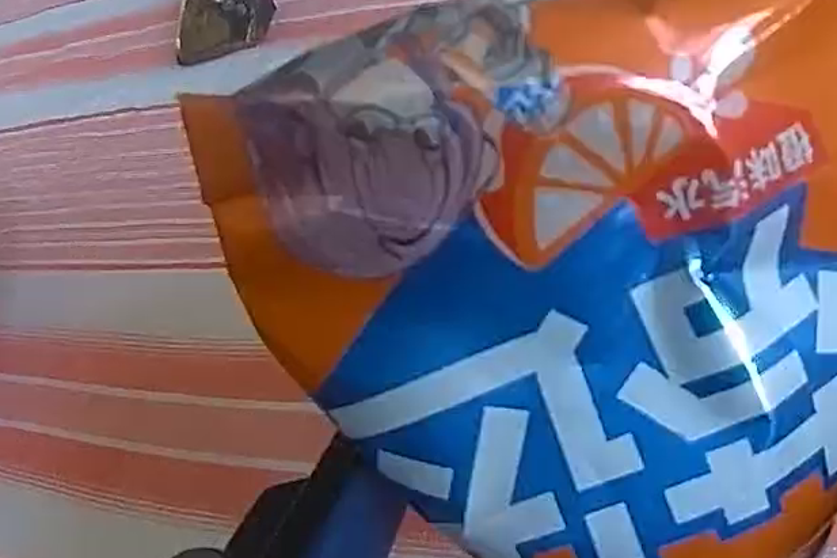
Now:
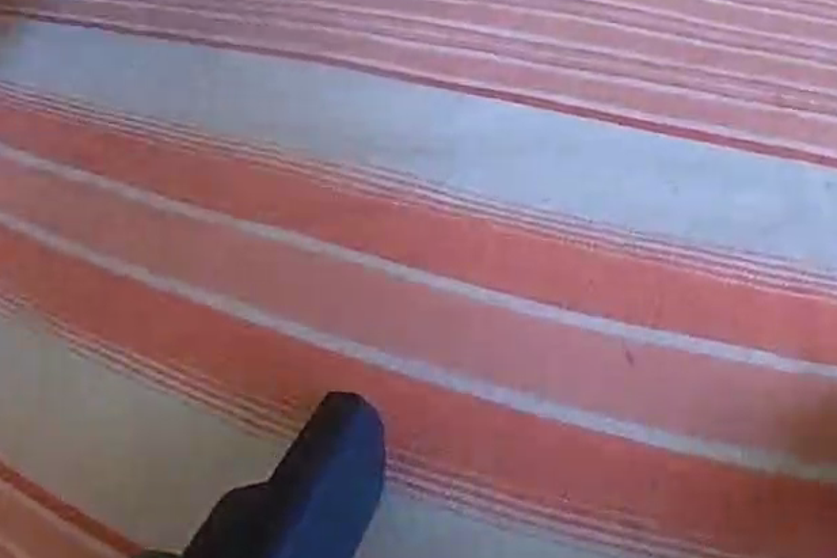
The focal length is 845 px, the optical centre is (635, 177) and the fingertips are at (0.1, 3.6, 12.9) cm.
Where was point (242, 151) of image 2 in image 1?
[207, 347]
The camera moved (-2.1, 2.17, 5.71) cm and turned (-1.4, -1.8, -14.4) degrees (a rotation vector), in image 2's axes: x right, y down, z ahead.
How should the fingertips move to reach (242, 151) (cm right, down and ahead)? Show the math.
In image 1: (207, 347)
Lens distortion: too large to triangulate
Depth ≈ 16.4 cm
Right of the camera ≈ -8.3 cm
Down from the camera ≈ -0.5 cm
Offset = (right, down, depth) − fingertips = (-8.3, -0.5, 16.4) − (0.1, 3.6, 12.9) = (-8.4, -4.1, 3.5) cm
Would closing now pinch that exact spot? no
